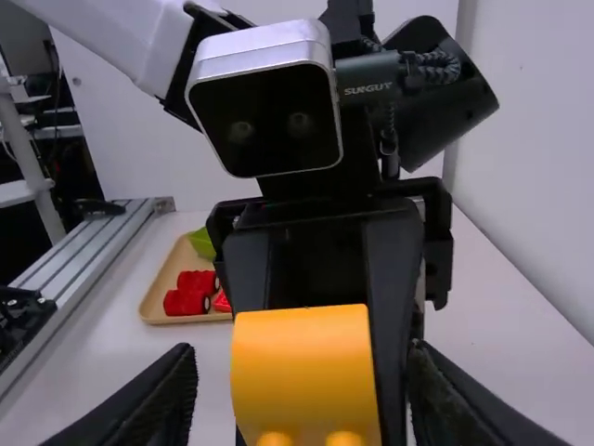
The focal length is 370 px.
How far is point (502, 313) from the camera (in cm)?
47.9
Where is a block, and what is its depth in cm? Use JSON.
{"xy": [303, 366], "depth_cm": 8.1}
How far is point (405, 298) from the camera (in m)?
0.108
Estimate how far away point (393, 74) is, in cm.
10.6
